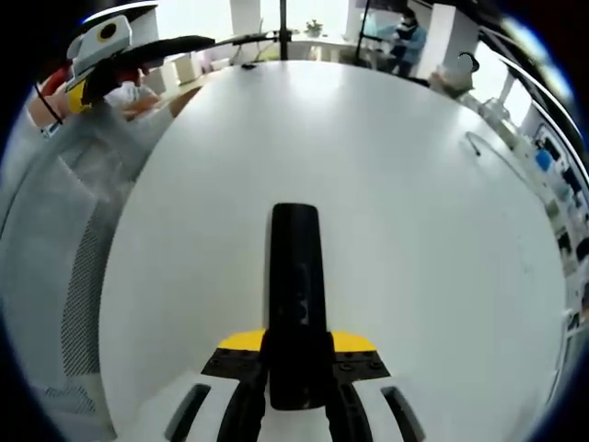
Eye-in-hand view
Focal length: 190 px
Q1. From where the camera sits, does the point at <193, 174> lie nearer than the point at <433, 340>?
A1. Nope

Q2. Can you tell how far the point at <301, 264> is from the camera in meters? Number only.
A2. 0.124

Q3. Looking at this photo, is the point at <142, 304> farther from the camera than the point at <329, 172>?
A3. Nope

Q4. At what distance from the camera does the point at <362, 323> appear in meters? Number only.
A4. 0.125

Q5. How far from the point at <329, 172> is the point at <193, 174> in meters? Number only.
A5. 0.146

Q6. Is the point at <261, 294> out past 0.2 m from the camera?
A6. Nope

